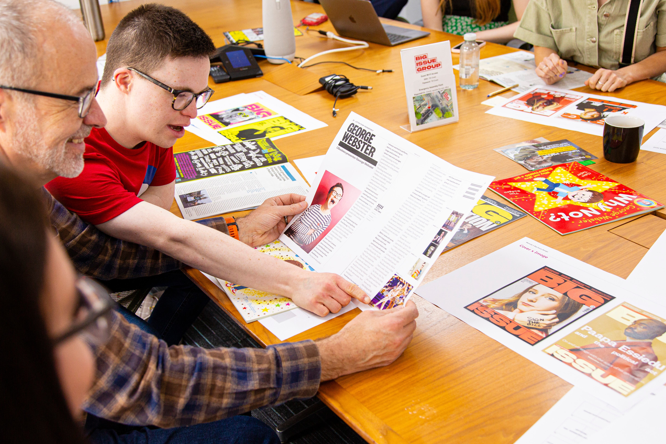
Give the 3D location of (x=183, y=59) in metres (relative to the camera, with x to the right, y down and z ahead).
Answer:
(-0.36, -0.39, 1.32)

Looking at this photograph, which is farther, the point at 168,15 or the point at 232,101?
the point at 232,101

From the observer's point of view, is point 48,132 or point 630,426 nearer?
point 630,426

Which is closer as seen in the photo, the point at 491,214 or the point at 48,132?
the point at 48,132

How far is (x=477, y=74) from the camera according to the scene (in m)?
2.00

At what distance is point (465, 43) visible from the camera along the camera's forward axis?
1961mm

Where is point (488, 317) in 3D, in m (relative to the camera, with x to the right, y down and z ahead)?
(0.28, 0.17, 0.99)

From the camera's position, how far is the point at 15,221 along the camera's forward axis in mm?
453

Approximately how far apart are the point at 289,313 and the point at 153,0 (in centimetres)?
359

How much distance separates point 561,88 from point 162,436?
1688 millimetres

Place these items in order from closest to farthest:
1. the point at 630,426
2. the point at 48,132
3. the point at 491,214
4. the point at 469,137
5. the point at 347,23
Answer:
the point at 630,426
the point at 48,132
the point at 491,214
the point at 469,137
the point at 347,23

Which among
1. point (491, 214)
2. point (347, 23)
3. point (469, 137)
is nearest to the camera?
point (491, 214)

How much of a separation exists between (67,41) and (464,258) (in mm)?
868

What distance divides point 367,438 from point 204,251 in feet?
1.79

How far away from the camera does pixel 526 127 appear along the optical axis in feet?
5.57

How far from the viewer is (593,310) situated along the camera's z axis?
0.97 m

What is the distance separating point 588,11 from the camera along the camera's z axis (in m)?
2.09

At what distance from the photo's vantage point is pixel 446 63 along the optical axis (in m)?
1.69

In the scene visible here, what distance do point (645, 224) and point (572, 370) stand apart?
1.71 ft

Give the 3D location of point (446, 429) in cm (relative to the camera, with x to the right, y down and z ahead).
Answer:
(16, 30, 79)

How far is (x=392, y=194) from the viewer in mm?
1139

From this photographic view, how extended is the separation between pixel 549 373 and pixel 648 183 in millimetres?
747

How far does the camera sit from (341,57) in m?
2.45
